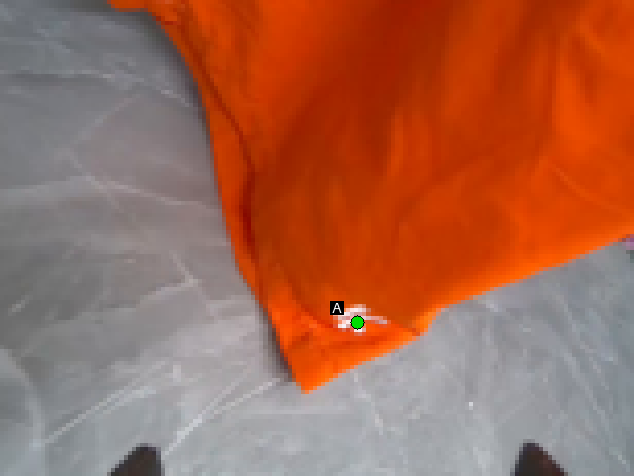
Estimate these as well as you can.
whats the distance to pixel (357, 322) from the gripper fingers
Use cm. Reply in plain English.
Around 18.3 cm, I'd say.

